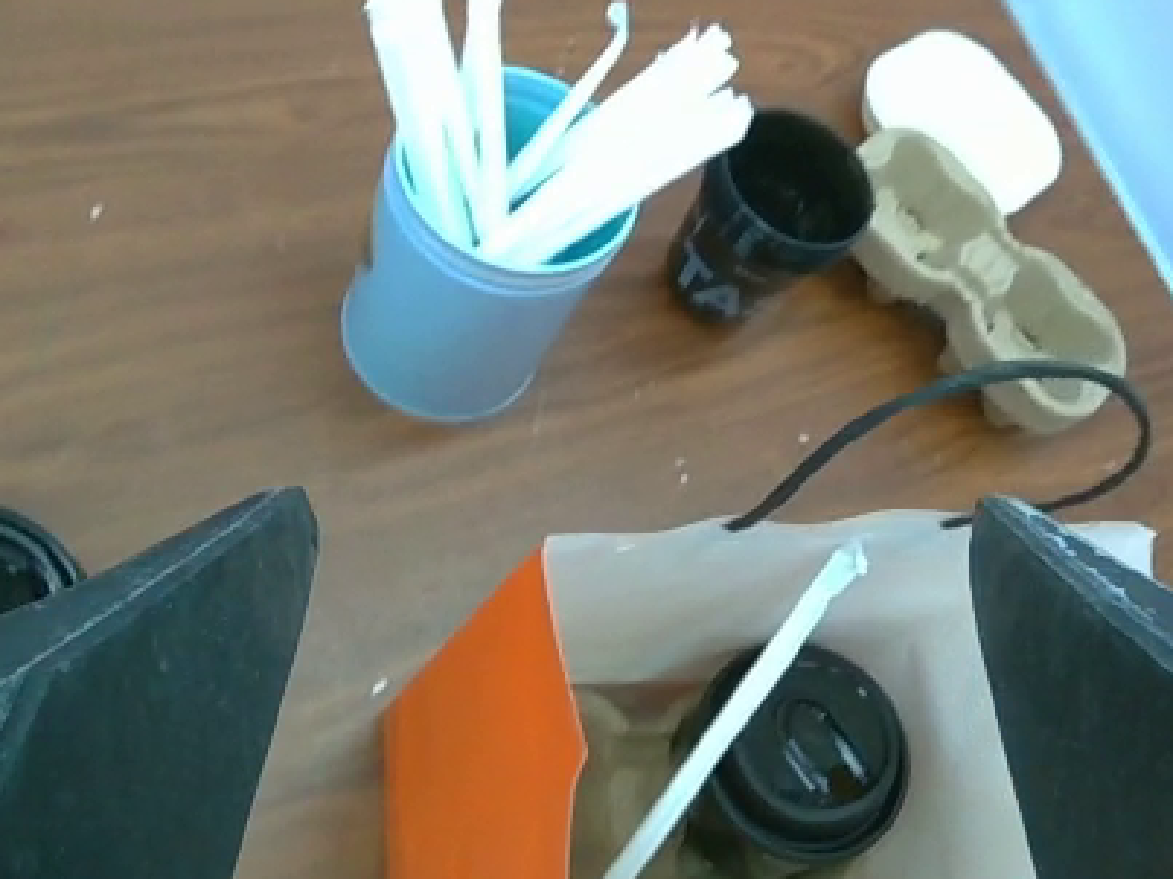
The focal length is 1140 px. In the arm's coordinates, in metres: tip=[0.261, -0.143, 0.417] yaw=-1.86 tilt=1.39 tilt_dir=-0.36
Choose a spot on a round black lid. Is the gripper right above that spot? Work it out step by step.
Round black lid: pixel (813, 761)
Going straight down, the gripper lands at: (308, 852)
Offset right in the picture ≈ 0.174 m
Offset up in the picture ≈ 0.028 m
Picture right, in the arm's axes = (cos(yaw), sin(yaw)) = (cos(-1.86), sin(-1.86)) = (-0.285, -0.958)
Picture up, in the arm's axes = (-sin(yaw), cos(yaw)) = (0.958, -0.285)
Move = offset right × picture right + offset up × picture up = 0.174 × (-0.285, -0.958) + 0.028 × (0.958, -0.285) = (-0.023, -0.175) m
Goal = tip + move = (0.261, -0.143) + (-0.023, -0.175) = (0.238, -0.318) m
Length of the move = √((-0.023)² + (-0.175)²) = 0.177 m
Lined up (within 0.02 m)? 0.177 ≥ 0.02, so no
